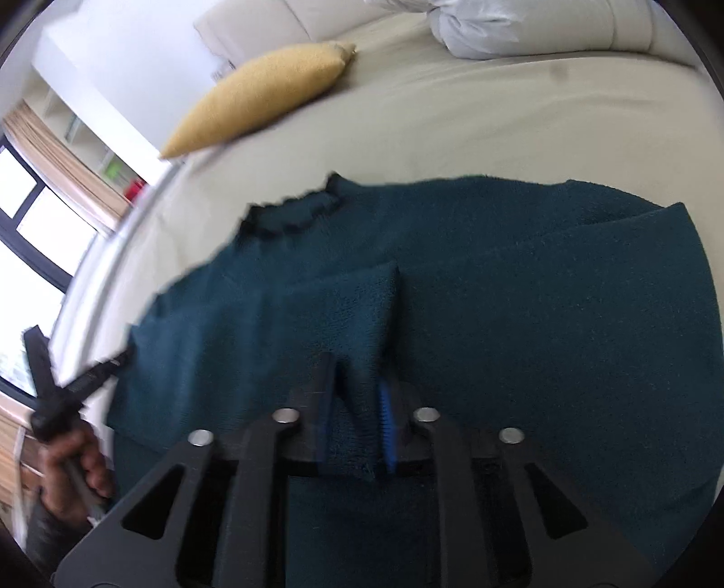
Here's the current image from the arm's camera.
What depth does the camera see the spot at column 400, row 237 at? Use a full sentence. The distance between the lens and the spot at column 400, row 237 is 15.1 centimetres.
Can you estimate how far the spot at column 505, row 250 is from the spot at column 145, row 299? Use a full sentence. The direct distance between the spot at column 145, row 299 and the spot at column 505, row 250 works out to 40.8 centimetres.
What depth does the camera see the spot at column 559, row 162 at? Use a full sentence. The distance from the camera to the spot at column 559, row 162 is 12.6 centimetres.
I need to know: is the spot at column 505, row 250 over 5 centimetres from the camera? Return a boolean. True
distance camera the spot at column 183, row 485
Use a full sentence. From the viewpoint of this photo, the spot at column 183, row 485 is 4.6 centimetres away.
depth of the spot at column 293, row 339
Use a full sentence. The camera is separated from the spot at column 293, row 339 by 14.6 centimetres.
